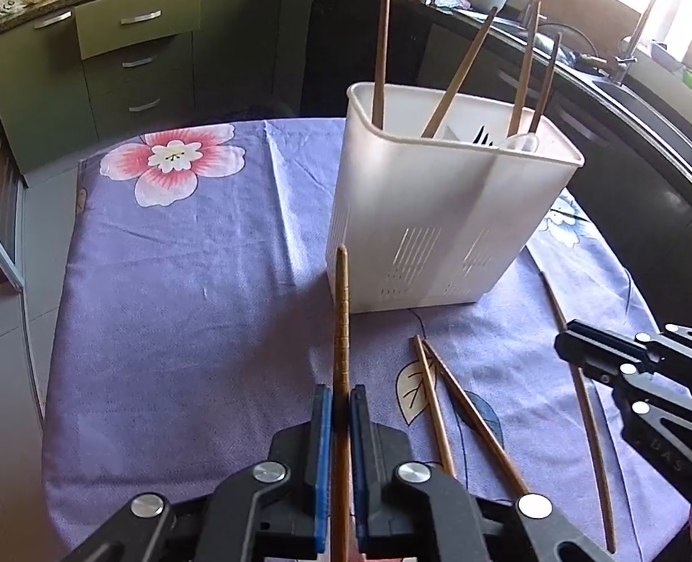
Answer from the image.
[INFO] straight-line distance the white slotted holder at (442, 218) to the spot at (576, 180): 71.8 centimetres.
[INFO] depth of the white slotted holder at (442, 218): 21.9 centimetres.
[INFO] the spot at (167, 126) depth value: 156.9 centimetres.
[INFO] the spot at (612, 479) observed depth: 23.4 centimetres.
[INFO] dist the spot at (167, 126) to the spot at (179, 224): 157.2 centimetres.
[INFO] lens-to-spot at (283, 418) distance: 23.6 centimetres.
[INFO] sensor-to-spot at (29, 315) distance: 94.9 centimetres.
